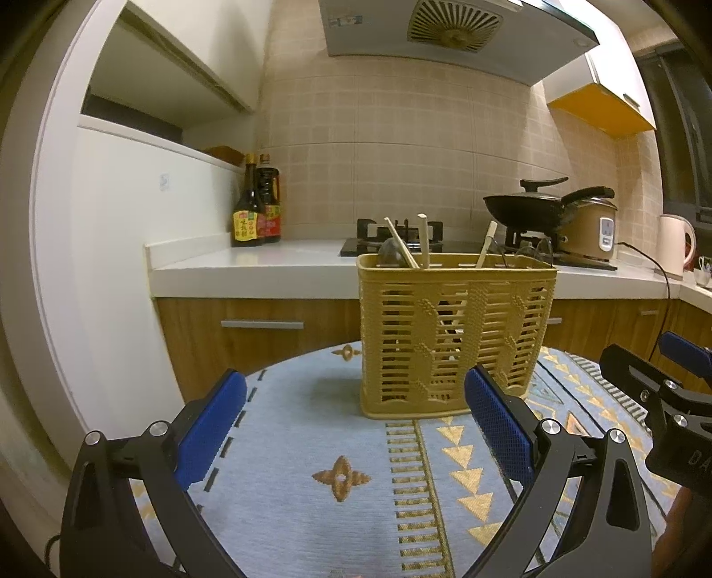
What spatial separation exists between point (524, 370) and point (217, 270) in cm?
43.7

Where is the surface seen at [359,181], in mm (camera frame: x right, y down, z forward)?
(14, -403, 916)

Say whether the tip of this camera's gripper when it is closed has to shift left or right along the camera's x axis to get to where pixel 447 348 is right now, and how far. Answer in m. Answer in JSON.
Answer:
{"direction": "right", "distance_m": 0.078}

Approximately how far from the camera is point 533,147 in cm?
85.6

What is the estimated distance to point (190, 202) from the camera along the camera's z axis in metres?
0.519

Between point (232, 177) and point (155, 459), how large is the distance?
853 millimetres

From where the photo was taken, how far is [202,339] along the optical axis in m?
0.436

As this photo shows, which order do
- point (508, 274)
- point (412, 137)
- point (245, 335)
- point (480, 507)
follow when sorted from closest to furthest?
point (480, 507)
point (508, 274)
point (245, 335)
point (412, 137)

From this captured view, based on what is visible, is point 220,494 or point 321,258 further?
point 321,258

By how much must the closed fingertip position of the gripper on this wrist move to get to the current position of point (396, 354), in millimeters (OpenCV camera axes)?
(34, 15, 94)

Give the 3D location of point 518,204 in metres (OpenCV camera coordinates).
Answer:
(0.440, -0.246, 0.618)

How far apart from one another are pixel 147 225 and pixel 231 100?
2.059 feet

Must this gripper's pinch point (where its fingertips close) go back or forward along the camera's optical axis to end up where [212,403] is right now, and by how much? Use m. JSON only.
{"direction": "back", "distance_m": 0.050}

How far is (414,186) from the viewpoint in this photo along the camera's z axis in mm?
920

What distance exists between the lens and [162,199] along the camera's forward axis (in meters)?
0.415

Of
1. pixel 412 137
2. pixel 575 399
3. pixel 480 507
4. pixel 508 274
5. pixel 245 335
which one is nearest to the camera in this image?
pixel 480 507

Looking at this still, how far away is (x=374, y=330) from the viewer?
0.220 metres

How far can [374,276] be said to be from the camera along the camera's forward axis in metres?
0.203

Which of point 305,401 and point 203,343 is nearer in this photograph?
point 305,401

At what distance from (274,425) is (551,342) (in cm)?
52.0

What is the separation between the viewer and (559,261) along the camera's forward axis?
52.1 centimetres

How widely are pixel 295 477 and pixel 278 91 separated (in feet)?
3.783

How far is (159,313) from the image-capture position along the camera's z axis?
422 mm

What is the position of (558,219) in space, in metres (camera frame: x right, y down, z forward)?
(0.560, -0.208, 0.583)

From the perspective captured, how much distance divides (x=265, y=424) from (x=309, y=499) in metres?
0.098

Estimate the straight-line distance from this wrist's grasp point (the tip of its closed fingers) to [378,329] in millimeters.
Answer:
91
